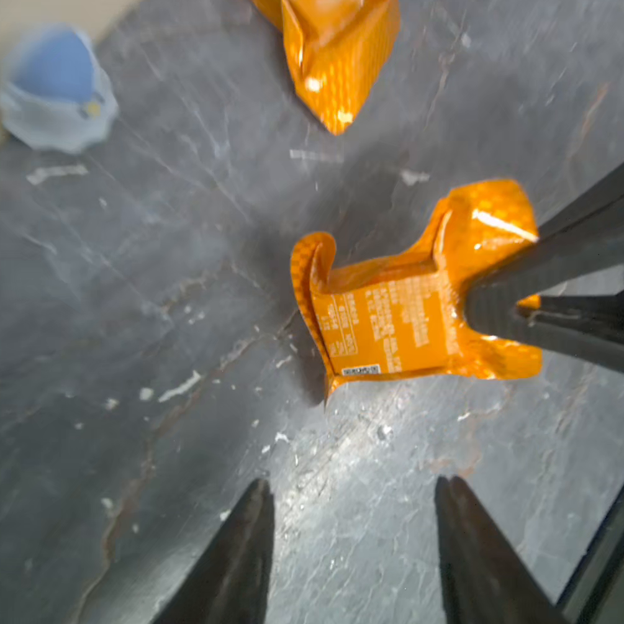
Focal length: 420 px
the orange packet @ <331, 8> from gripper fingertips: 15.9 cm
